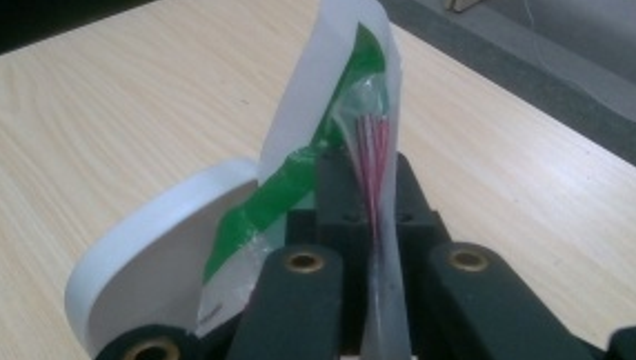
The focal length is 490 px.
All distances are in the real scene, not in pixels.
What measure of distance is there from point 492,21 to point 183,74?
63.42 inches

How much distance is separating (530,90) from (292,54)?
1280 millimetres

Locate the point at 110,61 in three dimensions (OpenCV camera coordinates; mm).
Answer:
(-191, -109, 434)

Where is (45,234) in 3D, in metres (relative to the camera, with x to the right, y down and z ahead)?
(-0.181, 0.036, 0.319)

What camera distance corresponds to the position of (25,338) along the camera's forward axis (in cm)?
27.7

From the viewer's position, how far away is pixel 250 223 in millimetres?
116

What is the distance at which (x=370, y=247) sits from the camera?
82 mm

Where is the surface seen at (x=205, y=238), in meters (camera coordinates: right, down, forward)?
(-0.030, 0.016, 0.130)

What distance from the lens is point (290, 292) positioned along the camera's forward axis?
0.212ft

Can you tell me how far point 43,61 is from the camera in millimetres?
425

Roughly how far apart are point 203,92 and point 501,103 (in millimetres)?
271

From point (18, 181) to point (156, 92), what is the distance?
0.422ft

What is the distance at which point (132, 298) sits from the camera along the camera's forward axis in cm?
13.1

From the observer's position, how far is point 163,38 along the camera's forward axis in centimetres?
46.2

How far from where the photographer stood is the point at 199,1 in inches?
20.02

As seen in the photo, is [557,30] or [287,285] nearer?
[287,285]

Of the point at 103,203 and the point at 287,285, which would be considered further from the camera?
the point at 103,203

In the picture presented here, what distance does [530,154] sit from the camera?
1.336ft

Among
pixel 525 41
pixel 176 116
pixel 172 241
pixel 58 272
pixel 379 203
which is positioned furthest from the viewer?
pixel 525 41

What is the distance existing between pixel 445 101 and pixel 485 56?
130.4 centimetres

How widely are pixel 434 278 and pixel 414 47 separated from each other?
0.453 metres

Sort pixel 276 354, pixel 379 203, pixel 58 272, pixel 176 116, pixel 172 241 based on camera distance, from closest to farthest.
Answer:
1. pixel 276 354
2. pixel 379 203
3. pixel 172 241
4. pixel 58 272
5. pixel 176 116

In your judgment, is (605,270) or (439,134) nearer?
(605,270)
